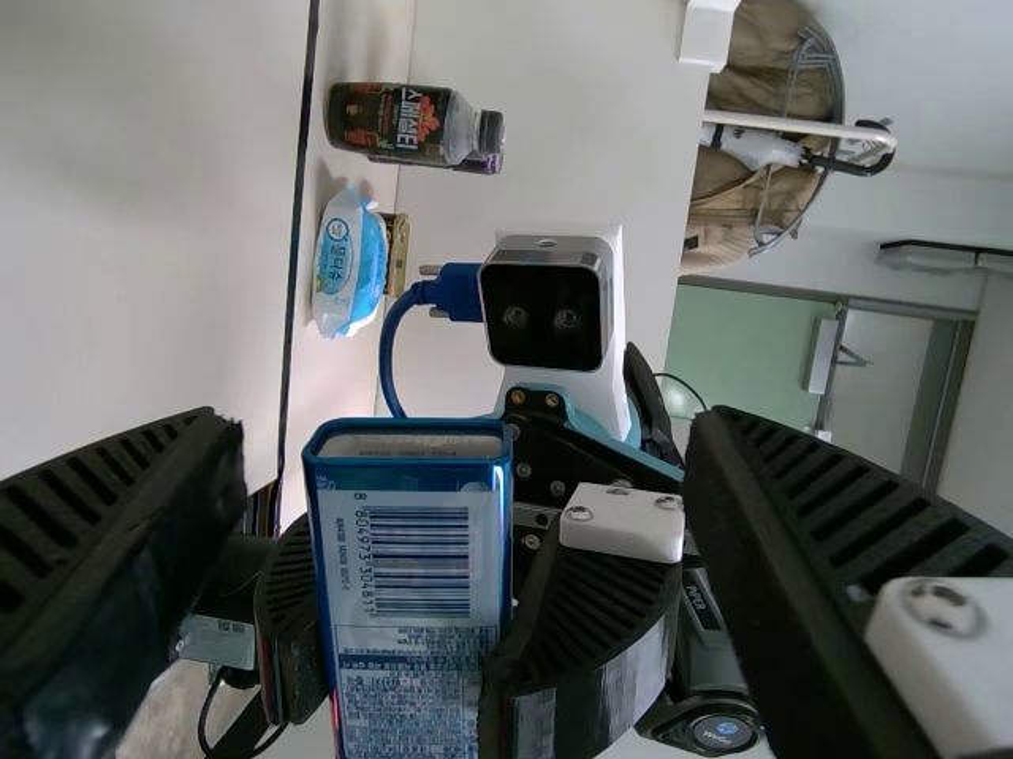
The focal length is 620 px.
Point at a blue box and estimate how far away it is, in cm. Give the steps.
Location: (413, 587)
Opposite edges: (318, 589), (508, 589)
Apparent size = 508 - 318 = 190 px
True size ≈ 3.7 cm
Depth = focal length * true size / apparent size = 620 * 3.7 / 190 = 12.1 cm
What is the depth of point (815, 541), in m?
0.080
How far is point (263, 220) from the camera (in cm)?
49.8
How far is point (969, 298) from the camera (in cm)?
249.2
